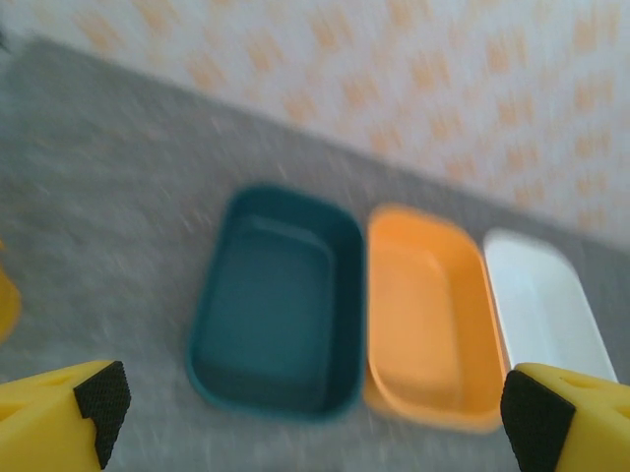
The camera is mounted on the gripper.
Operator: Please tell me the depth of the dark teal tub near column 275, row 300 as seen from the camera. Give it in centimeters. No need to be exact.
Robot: 44 cm
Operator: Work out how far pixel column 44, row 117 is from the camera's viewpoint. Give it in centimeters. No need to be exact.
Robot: 46 cm
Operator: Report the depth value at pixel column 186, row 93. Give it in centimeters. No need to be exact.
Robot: 56 cm
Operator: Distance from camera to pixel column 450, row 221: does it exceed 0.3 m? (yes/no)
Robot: yes
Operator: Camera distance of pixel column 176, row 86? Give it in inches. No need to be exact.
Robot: 22 in
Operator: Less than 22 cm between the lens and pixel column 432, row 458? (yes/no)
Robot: no
